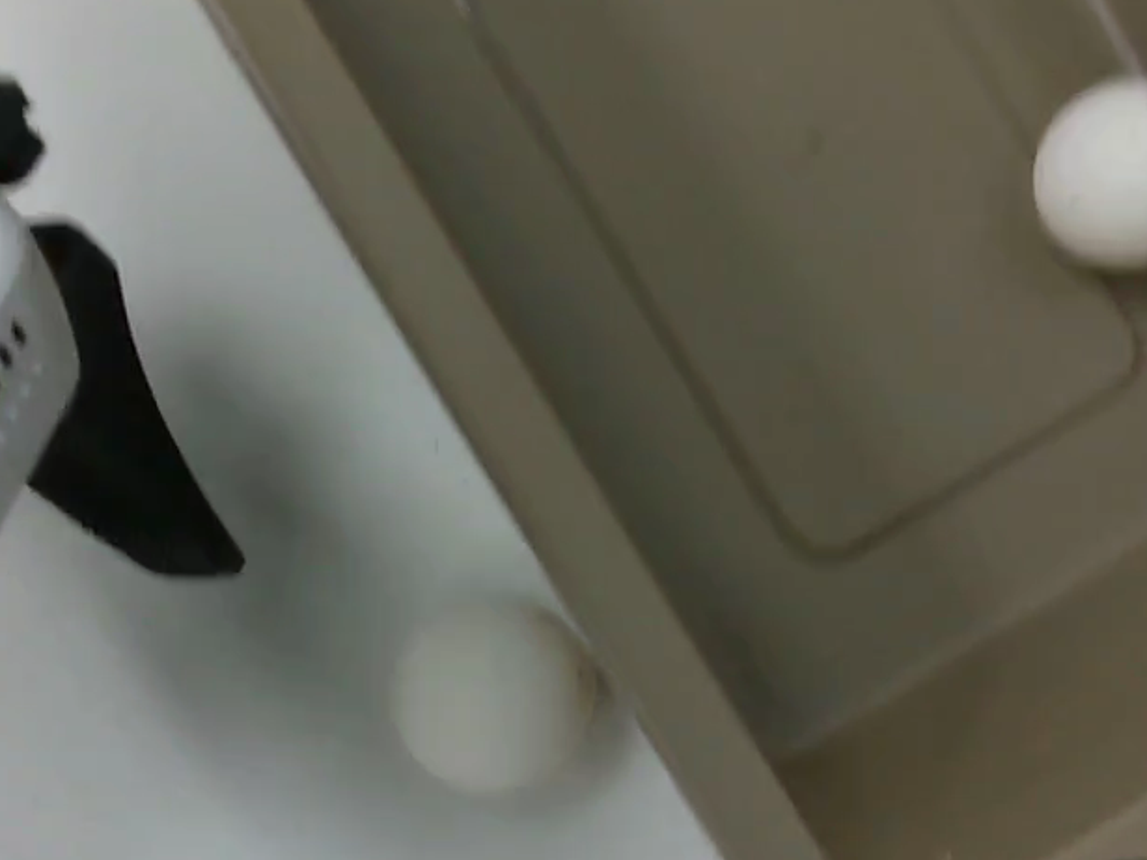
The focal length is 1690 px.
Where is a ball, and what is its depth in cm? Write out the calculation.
Location: (1134, 161)
Edges: (1129, 77), (1129, 269)
Span in pixels = 269 - 77 = 192 px
Actual span ≈ 4.0 cm
Depth = focal length * actual span / span in pixels = 1690 * 4.0 / 192 = 35.2 cm
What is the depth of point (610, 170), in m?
0.366
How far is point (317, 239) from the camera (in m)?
0.354
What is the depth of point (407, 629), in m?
0.350
